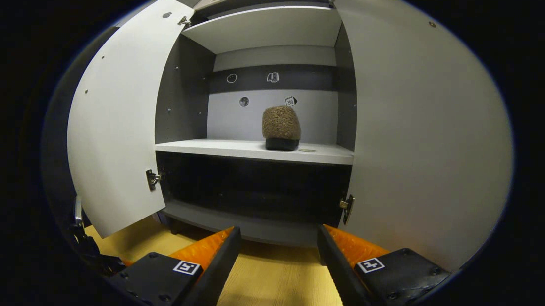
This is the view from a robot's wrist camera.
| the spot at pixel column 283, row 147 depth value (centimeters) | 26.8 |
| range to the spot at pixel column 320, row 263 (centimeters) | 29.8 |
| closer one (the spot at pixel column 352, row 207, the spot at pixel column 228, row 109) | spot at pixel column 352, row 207 |
